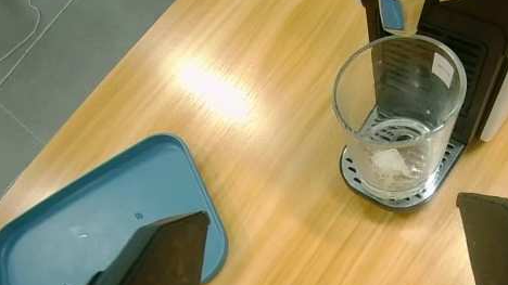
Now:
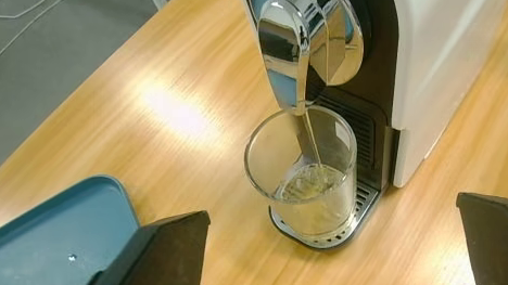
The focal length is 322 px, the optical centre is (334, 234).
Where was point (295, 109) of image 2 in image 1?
[402, 33]
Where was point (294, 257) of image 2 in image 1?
[365, 218]
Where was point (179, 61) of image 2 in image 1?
[235, 13]
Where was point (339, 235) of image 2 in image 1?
[419, 194]
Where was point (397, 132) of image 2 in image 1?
out of view
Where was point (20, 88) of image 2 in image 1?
[66, 63]
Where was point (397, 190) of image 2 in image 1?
[483, 145]
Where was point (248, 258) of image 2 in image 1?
[315, 219]
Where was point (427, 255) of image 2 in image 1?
out of view
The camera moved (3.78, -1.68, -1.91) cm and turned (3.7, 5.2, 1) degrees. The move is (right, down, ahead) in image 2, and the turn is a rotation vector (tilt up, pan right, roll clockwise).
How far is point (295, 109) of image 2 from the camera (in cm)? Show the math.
Same point in image 1: (402, 33)
Lens distortion: small
Corrected for the turn = (402, 33) rotated by (-3.7, -5.2, -1) degrees = (367, 63)
Shift in x = 367 - 295 = 72 px
Pixels from centre = 367 - 334 = 33 px
Depth = (focal length × move right - pixels from centre × move ahead) / shift = (322 × 3.78 - 33 × (-1.91)) / 72 = (1217.16 - (-63.03)) / 72 = 1280.19 / 72 = 17.8 cm
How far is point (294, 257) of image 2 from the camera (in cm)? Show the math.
Same point in image 1: (365, 218)
Lens distortion: small
Corrected for the turn = (365, 218) rotated by (-3.7, -5.2, -1) degrees = (336, 239)
Shift in x = 336 - 294 = 42 px
Pixels from centre = 336 - 334 = 2 px
Depth = (focal length × move right - pixels from centre × move ahead) / shift = (322 × 3.78 - 2 × (-1.91)) / 42 = (1217.16 - (-3.82)) / 42 = 1220.98 / 42 = 29.1 cm
